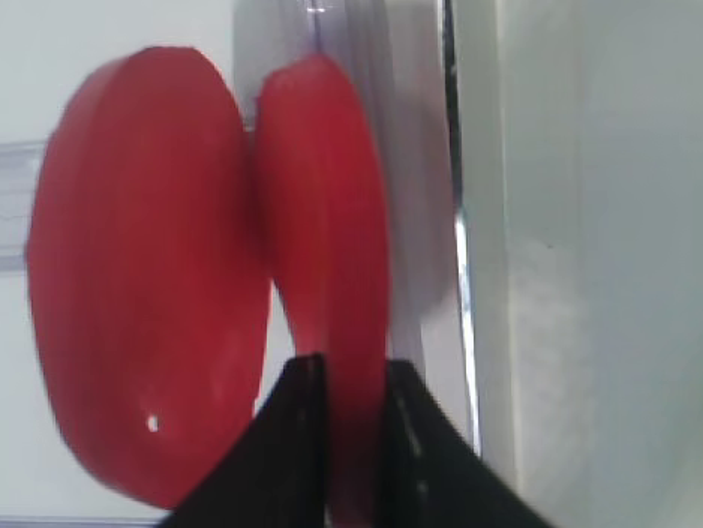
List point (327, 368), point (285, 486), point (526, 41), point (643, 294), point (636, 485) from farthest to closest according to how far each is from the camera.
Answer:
point (636, 485), point (643, 294), point (526, 41), point (327, 368), point (285, 486)

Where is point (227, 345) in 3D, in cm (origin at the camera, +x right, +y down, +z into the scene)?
(-2.4, 1.6, 14.3)

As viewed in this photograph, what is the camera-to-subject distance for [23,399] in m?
0.223

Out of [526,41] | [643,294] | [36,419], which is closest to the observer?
[526,41]

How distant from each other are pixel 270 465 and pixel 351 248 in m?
0.029

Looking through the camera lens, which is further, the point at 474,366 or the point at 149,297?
the point at 474,366

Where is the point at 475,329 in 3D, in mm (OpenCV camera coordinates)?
(31, 16, 185)

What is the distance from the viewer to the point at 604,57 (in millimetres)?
149

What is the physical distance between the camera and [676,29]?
0.145 m

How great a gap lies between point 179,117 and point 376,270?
0.050m

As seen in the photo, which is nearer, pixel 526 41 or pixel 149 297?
pixel 149 297

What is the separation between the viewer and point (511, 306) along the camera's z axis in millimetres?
182

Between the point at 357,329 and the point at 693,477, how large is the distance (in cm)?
14.0

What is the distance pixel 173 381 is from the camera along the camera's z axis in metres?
0.121

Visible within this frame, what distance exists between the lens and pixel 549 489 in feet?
0.682

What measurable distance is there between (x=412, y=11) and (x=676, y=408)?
11.8 centimetres

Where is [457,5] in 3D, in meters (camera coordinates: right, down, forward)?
(0.022, -0.053, 0.148)

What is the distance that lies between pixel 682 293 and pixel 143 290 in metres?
0.124

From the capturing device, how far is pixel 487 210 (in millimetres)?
169

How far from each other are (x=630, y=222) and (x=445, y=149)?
45 mm

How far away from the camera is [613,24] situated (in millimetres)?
146

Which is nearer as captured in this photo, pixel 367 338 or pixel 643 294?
pixel 367 338

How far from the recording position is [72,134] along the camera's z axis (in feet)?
0.334
